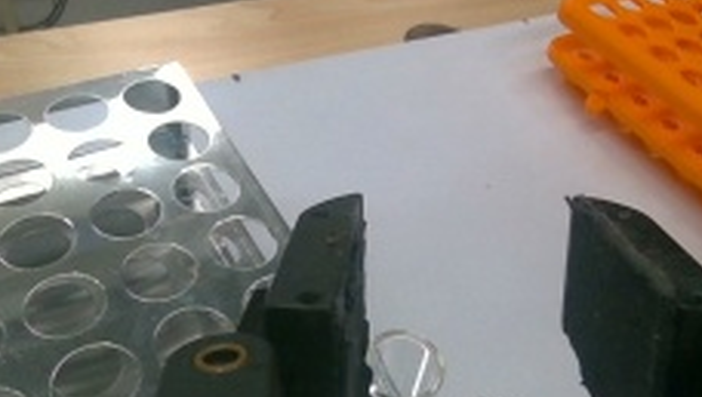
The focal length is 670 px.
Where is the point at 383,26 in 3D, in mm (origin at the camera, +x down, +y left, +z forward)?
(-114, -23, 454)

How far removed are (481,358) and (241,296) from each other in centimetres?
11.9

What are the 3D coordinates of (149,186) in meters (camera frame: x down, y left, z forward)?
(-0.003, 0.058, 0.199)

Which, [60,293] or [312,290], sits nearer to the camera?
[312,290]

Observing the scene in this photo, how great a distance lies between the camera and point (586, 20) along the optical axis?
0.358 metres

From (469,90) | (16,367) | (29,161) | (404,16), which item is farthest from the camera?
(404,16)

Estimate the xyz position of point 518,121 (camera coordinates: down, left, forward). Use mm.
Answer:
(-42, -92, 364)

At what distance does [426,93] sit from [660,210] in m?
0.138

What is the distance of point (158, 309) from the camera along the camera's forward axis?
16.9cm

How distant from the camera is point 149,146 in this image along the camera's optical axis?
0.211 meters

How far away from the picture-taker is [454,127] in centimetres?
35.4

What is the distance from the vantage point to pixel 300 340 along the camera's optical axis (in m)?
0.077

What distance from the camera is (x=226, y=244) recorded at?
0.186m

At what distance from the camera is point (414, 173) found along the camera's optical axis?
325 millimetres

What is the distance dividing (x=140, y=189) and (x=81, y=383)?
6.3 cm

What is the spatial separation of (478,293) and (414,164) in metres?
0.080

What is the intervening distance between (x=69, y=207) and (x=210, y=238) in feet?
0.131

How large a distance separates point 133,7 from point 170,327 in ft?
5.396

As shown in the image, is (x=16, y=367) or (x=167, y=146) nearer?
(x=16, y=367)

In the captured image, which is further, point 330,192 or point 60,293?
point 330,192

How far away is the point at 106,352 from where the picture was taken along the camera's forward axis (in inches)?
6.27

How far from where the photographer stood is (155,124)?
218mm

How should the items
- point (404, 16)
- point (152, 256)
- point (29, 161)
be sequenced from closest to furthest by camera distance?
point (152, 256), point (29, 161), point (404, 16)
